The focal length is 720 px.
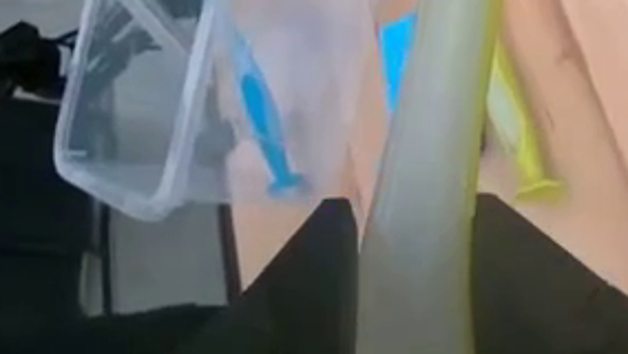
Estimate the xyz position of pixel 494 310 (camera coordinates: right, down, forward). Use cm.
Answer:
(2.0, 1.4, 8.0)

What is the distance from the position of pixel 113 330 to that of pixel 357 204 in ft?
1.340

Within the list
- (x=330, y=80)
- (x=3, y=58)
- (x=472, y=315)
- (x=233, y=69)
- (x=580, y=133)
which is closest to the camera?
(x=472, y=315)

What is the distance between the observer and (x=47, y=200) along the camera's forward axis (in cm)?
243.9

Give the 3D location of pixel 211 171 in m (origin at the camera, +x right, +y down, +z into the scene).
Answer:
(-0.063, -0.004, 0.448)

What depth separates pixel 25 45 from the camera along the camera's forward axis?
0.800 m

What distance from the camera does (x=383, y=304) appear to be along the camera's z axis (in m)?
0.097

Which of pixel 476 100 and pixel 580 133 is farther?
pixel 580 133

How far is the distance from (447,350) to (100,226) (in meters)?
2.576

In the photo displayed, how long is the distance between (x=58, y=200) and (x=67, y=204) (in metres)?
0.035

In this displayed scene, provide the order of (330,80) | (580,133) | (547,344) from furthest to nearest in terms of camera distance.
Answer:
1. (330,80)
2. (580,133)
3. (547,344)

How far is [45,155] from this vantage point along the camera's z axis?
2475 millimetres

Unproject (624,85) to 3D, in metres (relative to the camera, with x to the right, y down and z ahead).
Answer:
(0.164, -0.048, 0.371)

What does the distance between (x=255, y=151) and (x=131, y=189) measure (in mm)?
82

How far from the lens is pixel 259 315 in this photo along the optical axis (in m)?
0.070

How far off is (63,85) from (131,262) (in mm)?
1682

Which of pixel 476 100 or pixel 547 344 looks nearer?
pixel 547 344

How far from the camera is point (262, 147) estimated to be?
18.67 inches

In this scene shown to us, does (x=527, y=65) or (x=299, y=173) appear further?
(x=299, y=173)

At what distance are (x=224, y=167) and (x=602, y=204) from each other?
0.224 meters

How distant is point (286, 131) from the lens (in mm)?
488

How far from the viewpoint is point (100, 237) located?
2.537 metres

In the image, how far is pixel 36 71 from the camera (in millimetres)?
818
